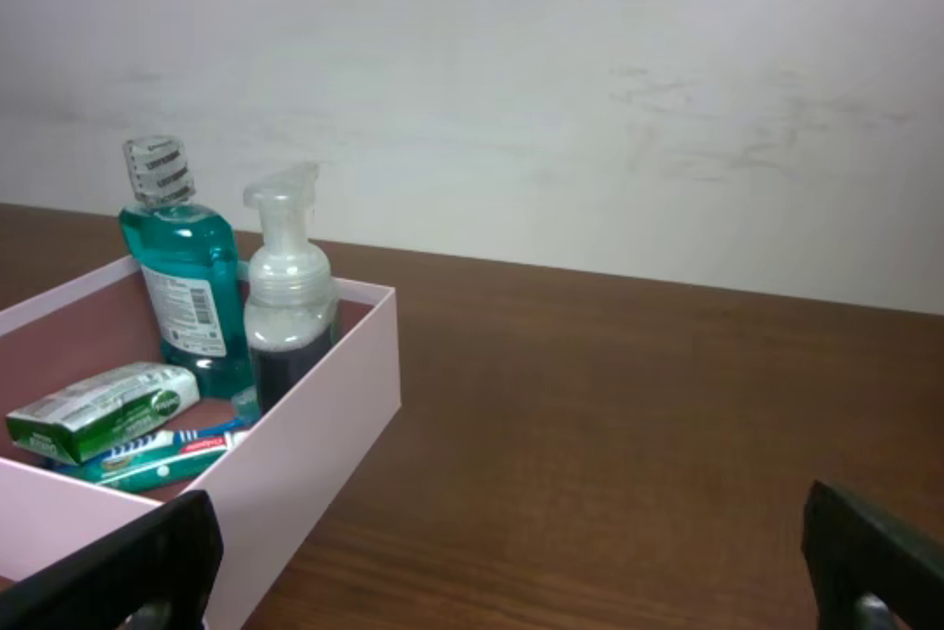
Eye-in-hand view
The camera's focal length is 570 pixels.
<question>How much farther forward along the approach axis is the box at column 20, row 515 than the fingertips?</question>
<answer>~4.0 inches</answer>
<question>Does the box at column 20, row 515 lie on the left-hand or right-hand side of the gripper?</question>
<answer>left</answer>
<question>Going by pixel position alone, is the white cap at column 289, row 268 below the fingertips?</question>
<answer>no</answer>
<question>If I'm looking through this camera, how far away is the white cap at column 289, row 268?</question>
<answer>~11.7 inches</answer>
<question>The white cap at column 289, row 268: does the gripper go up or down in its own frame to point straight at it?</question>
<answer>down</answer>
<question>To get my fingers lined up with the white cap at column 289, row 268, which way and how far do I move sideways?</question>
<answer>left by 4.2 inches</answer>
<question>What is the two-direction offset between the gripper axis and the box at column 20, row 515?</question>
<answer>left by 7.6 inches; down by 3.9 inches</answer>
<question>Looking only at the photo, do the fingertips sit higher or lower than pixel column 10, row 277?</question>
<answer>lower</answer>
